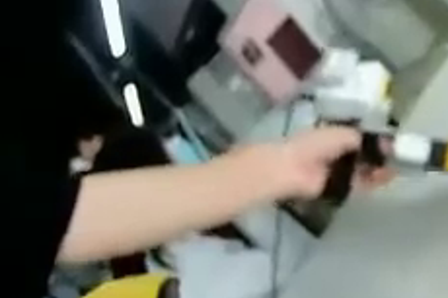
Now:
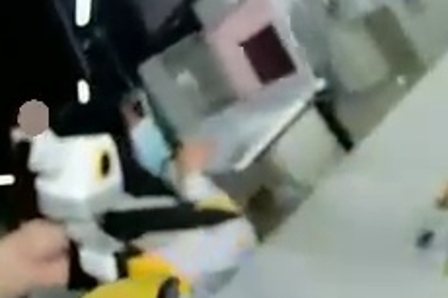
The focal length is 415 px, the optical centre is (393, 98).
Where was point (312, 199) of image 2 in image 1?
[353, 198]
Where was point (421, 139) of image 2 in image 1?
out of view
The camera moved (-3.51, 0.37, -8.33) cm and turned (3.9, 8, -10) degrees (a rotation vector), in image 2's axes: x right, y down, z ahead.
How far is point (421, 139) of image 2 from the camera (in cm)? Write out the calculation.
In image 1: out of view, so can't triangulate
Depth: about 67.5 cm
